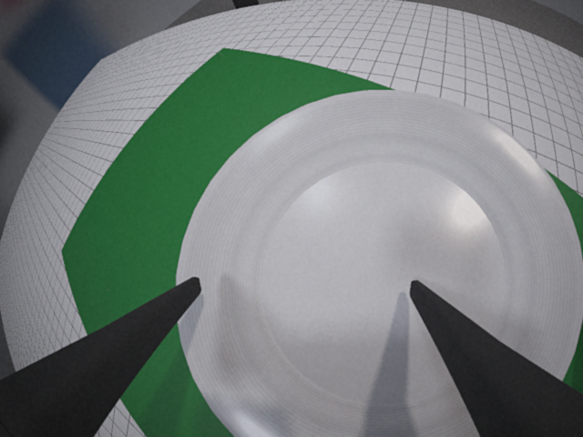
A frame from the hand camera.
Prompt: Measured only along the gripper's pointing direction, how far away from the fingertips is the plate seen at (349, 258) in centimetres? Leave out the unit.
Response: 1.8

Prompt: Report the horizontal and vertical correction that brings the gripper in line with the plate seen at (349, 258). I need it in centimetres. Leave out the unit. Count right and up as positive.
Response: [2.1, 0.7]

Prompt: How far ahead along the tool axis is the point at (313, 185) from the TCP in centimetres? Leave out the unit.
Response: 4.3

Prompt: Camera view: the point at (97, 276) left or right of the gripper?
Response: left

